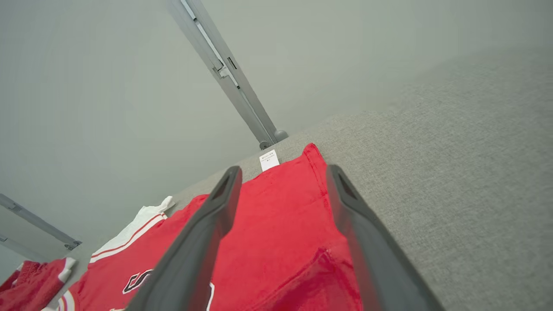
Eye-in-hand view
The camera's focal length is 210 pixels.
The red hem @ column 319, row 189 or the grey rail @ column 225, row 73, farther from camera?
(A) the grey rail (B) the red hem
(A)
